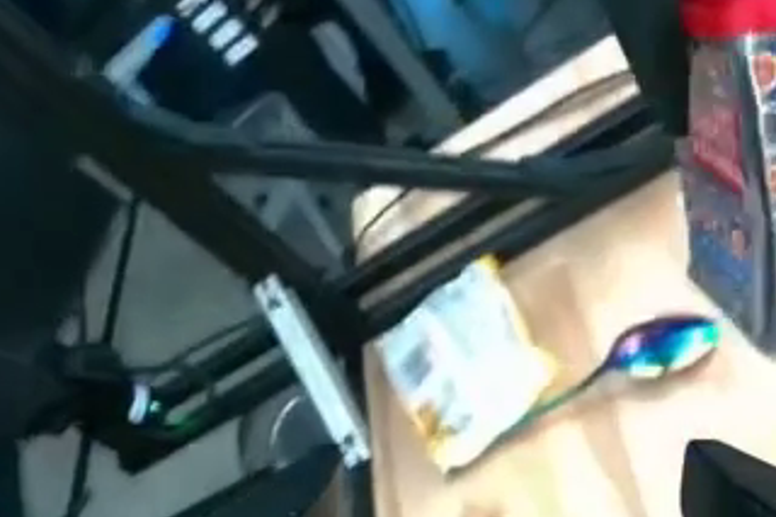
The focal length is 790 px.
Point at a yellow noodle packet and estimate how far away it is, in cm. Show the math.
Pixel: (469, 370)
Endpoints: (402, 402), (526, 331)
Span in the image = √((526 − 402)² + (402 − 331)²) = 143 px
Actual span ≈ 10.0 cm
Depth = focal length × actual span / span in the image = 790 × 10.0 / 143 = 55.2 cm
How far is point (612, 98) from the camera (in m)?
0.632
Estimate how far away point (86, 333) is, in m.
2.949
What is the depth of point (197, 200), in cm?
53.3
